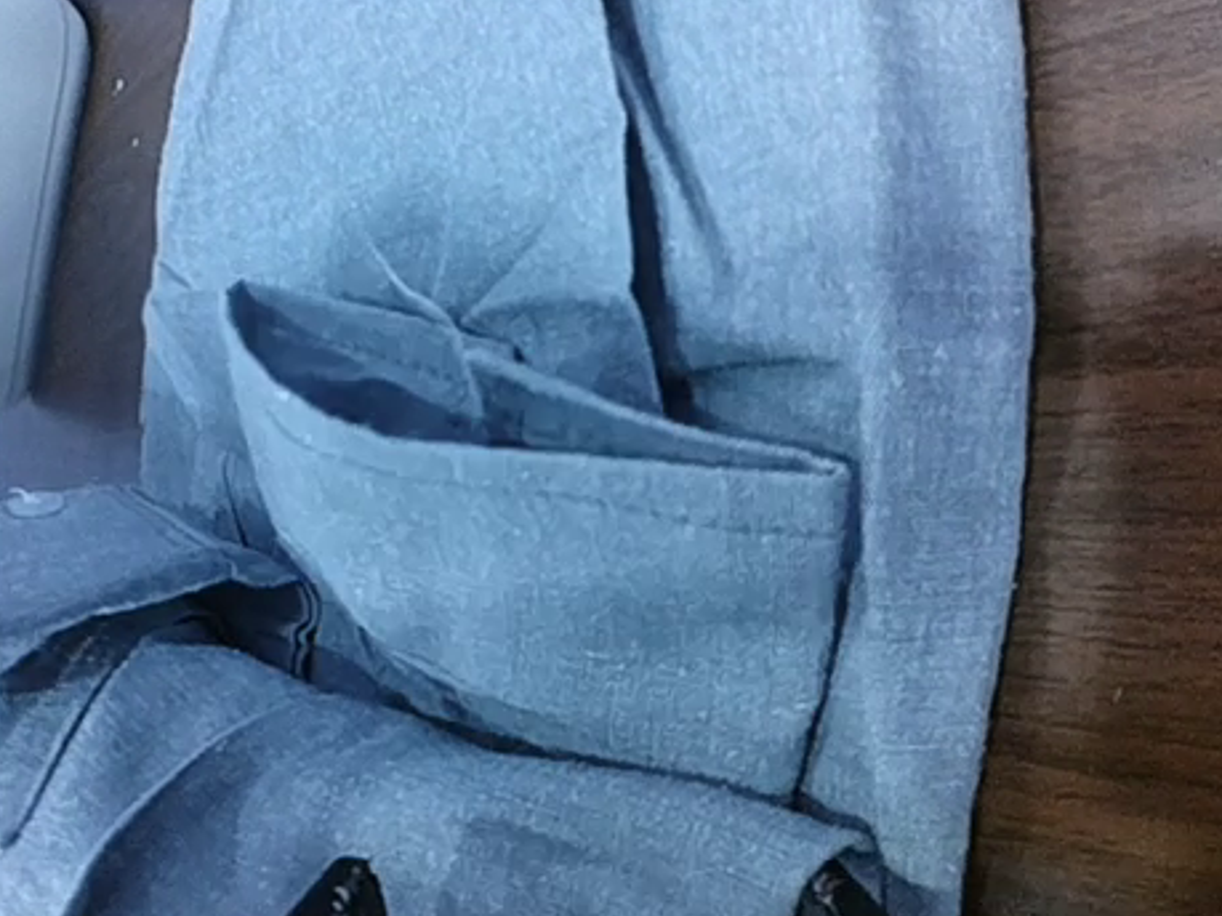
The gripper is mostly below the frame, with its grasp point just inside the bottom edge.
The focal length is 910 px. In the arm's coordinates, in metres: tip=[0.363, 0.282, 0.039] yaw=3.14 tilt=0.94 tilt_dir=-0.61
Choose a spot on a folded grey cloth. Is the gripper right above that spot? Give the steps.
Folded grey cloth: pixel (584, 568)
Going straight down, the gripper lands at: (584, 912)
Gap right in the image ≈ -0.001 m
Gap up in the image ≈ 0.040 m
Image right, in the arm's axes = (cos(yaw), sin(yaw)) = (cos(3.14), sin(3.14)) = (-1.000, 0.002)
Image up, in the arm's axes = (-sin(yaw), cos(yaw)) = (-0.002, -1.000)
Move = gap right * image right + gap up * image up = -0.001 * (-1.000, 0.002) + 0.040 * (-0.002, -1.000) = (0.001, -0.040) m
Goal = tip + move = (0.363, 0.282) + (0.001, -0.040) = (0.364, 0.242) m
Length of the move = sqrt(0.001^2 + (-0.040)^2) = 0.040 m
Lined up (within 0.02 m)? 0.040 >= 0.02, so no
